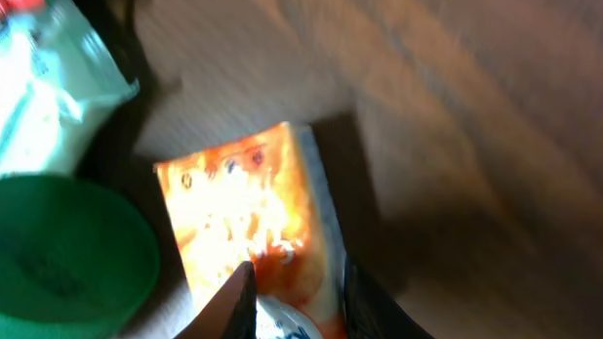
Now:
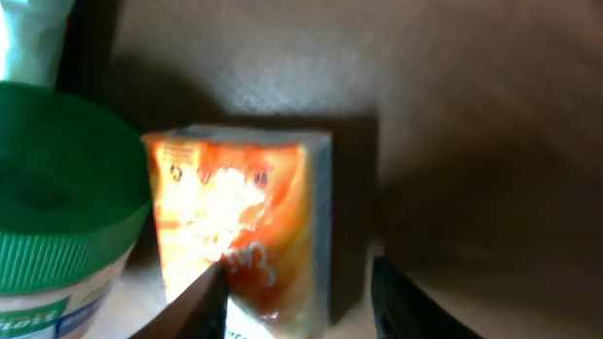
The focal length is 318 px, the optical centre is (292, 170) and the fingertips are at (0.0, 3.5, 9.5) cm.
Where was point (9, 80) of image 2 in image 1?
[45, 171]
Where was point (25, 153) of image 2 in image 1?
[52, 243]
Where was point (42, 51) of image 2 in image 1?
[75, 149]
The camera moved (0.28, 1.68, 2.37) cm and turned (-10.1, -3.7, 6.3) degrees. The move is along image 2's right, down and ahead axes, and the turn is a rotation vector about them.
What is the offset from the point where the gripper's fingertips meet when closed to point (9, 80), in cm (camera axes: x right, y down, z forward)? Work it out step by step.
Match in image 1: (45, 171)
Lens distortion: small
With the camera's turn undone = (45, 171) rotated by (10.1, 3.7, -6.3) degrees = (73, 141)
Disparity in x = 73 - 9 = 64 px
Pixels from centre = 73 - 292 = -219 px
Depth = (focal length * move right - pixels from centre * move ahead) / disparity = (318 * 0.28 - (-219) * 2.37) / 64 = (89.04 - (-519.03)) / 64 = 608.07 / 64 = 9.5 cm
Right of the camera = (x - centre x) * depth / focal length = (9 - 292) * 9.5 / 318 = -8.5 cm
Down from the camera = (y - centre y) * depth / focal length = (80 - 170) * 9.5 / 318 = -2.7 cm
From the fingertips = (right, down, depth) - fingertips = (-8.5, -2.7, 9.5) - (0.0, 3.5, 9.5) = (-8.5, -6.2, 0.0) cm
Between the fingers? no
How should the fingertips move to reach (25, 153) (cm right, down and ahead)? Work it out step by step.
Match in image 1: (52, 243)
Lens distortion: small
With the camera's turn undone = (52, 243) rotated by (10.1, 3.7, -6.3) degrees = (95, 207)
Disparity in x = 95 - 25 = 70 px
Pixels from centre = 95 - 292 = -197 px
Depth = (focal length * move right - pixels from centre * move ahead) / disparity = (318 * 0.28 - (-197) * 2.37) / 70 = (89.04 - (-466.89)) / 70 = 555.93 / 70 = 7.9 cm
Right of the camera = (x - centre x) * depth / focal length = (25 - 292) * 7.9 / 318 = -6.6 cm
Down from the camera = (y - centre y) * depth / focal length = (153 - 170) * 7.9 / 318 = -0.4 cm
From the fingertips = (right, down, depth) - fingertips = (-6.6, -0.4, 7.9) - (0.0, 3.5, 9.5) = (-6.6, -3.9, -1.6) cm
Between the fingers? no
